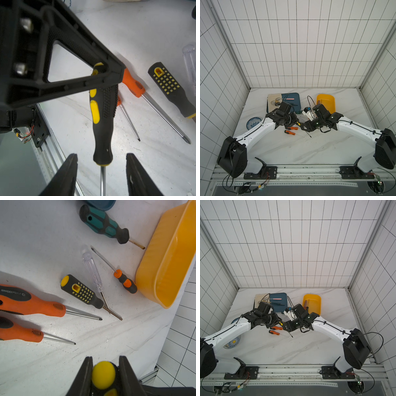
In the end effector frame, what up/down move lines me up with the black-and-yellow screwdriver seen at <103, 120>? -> In the wrist view, the vertical jog that puts the tool tip in line with the black-and-yellow screwdriver seen at <103, 120> is 3 centimetres up.
